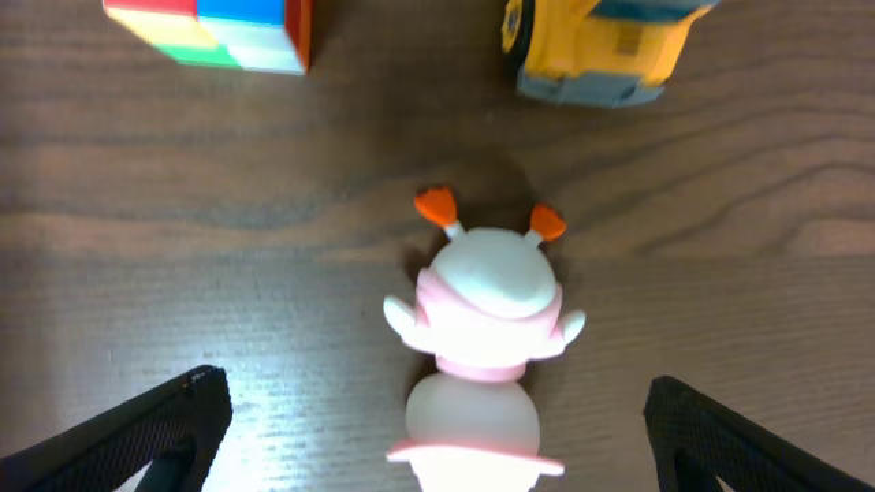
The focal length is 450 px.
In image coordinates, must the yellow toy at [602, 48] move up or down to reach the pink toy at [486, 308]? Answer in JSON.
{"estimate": "down"}

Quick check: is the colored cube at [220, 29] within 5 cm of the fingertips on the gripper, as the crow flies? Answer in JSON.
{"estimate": false}

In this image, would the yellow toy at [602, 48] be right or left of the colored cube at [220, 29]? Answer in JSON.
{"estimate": "right"}

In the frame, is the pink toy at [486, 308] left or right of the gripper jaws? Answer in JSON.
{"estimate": "right"}

